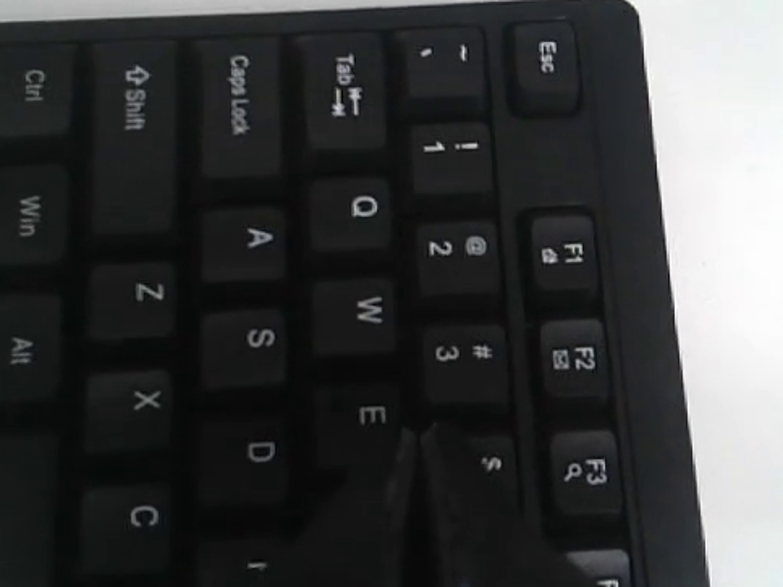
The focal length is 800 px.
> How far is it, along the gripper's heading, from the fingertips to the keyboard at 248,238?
About 3.7 centimeters, forward only.
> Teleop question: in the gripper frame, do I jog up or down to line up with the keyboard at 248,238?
Shift up.
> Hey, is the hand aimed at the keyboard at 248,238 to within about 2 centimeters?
no
